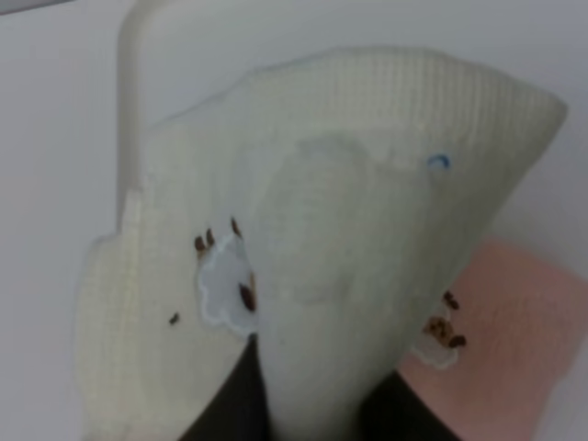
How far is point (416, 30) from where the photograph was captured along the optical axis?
0.292m

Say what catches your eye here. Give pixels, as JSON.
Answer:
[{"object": "cream towel", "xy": [321, 229]}, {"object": "pink towel", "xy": [514, 322]}]

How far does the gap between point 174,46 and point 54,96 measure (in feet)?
0.258

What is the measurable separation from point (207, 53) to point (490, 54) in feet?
0.495

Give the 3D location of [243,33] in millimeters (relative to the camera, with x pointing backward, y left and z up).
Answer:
(-313, 29, 105)

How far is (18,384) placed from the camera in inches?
12.17

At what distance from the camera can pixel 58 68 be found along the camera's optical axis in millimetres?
337

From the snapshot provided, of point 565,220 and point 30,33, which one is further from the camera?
point 30,33

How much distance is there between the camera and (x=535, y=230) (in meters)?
0.252

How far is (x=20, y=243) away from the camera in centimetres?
32.2

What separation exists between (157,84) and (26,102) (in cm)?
8.5

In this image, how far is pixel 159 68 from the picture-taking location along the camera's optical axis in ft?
1.052

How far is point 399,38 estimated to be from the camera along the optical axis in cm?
29.3

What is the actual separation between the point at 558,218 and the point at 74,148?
258 millimetres

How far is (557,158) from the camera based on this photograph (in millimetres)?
257

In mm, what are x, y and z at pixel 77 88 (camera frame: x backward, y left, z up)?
(-332, 128, 78)
